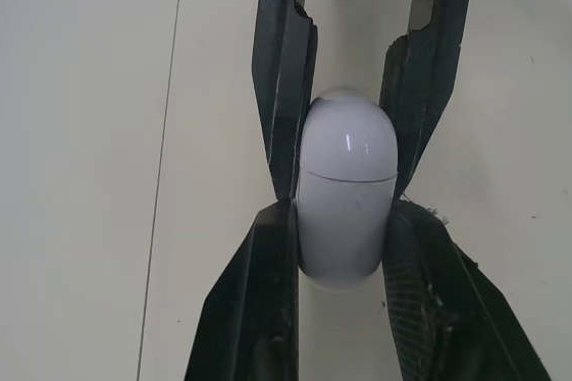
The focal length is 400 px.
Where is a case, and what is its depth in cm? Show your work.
Pixel: (347, 193)
Edge pixels: (337, 285), (355, 92)
Span in pixels = sqrt((355 - 337)^2 + (285 - 92)^2) = 194 px
Actual span ≈ 4.1 cm
Distance = focal length * actual span / span in pixels = 400 * 4.1 / 194 = 8.5 cm
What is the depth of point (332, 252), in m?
0.083
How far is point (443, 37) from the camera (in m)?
0.094
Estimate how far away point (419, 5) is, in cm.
10.3
